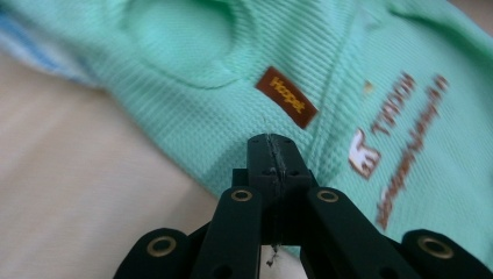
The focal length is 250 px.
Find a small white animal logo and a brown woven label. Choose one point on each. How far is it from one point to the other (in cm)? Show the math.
Small white animal logo: pixel (363, 152), depth: about 10.7 cm
Brown woven label: pixel (286, 97), depth: about 10.8 cm
Gap across the image: about 4.0 cm
Depth gap = 10.8 - 10.7 = 0.1 cm
Distance = sqrt(gap across the image^2 + depth gap^2) = sqrt(4.0^2 + 0.1^2) = 4.0 cm
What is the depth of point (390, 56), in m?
0.137
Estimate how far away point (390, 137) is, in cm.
12.9
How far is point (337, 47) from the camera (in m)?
0.116
